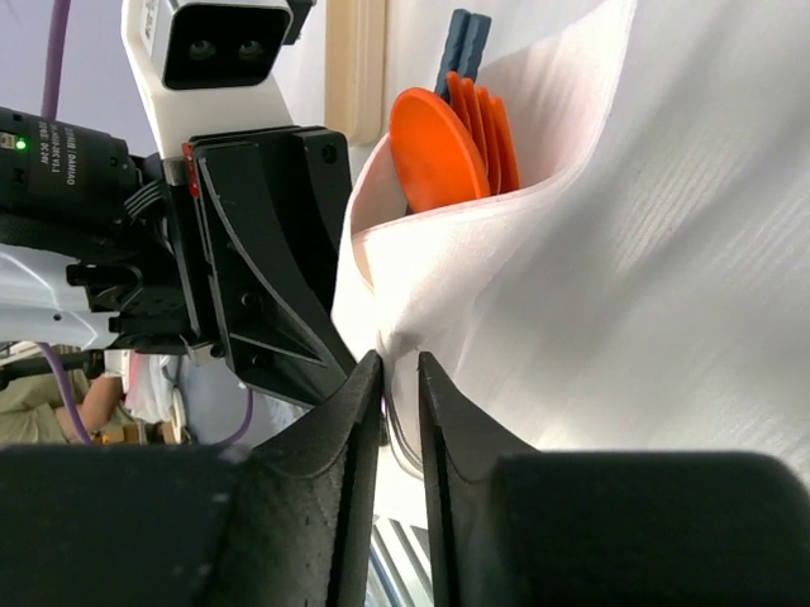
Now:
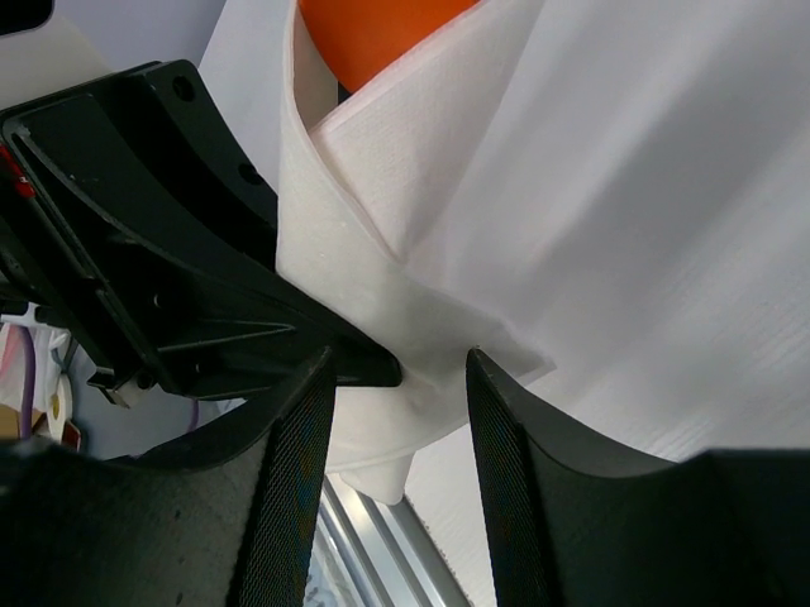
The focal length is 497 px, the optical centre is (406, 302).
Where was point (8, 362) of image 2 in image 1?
[132, 383]
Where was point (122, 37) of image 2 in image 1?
hidden
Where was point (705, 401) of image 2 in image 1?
[623, 348]
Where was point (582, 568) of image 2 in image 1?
on the gripper
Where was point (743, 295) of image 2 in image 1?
[645, 222]
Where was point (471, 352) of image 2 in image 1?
moved
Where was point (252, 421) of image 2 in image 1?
on the gripper
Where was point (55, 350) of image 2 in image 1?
[164, 368]
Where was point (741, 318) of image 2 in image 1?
[645, 249]
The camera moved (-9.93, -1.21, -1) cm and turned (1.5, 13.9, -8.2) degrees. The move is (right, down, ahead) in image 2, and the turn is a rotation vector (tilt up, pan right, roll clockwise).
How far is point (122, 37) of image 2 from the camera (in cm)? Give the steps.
Same point in image 1: hidden, so can't triangulate
Depth by eye ≈ 54.8 cm
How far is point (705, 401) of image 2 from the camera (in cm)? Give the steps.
Same point in image 1: (623, 348)
Lens distortion: small
Without the rotation = (623, 348) rotated by (-1.5, -13.9, 8.2) degrees = (483, 378)
Parallax in x = 483 − 705 = -222 px
Pixels from centre = 483 − 406 = 77 px
Depth = (focal length × move right − pixels from centre × move ahead) ÷ parallax = (497 × (-9.93) − 77 × (-1)) ÷ (-222) = (-4935.21 − (-77)) ÷ (-222) = -4858.21 ÷ (-222) = 21.9 cm
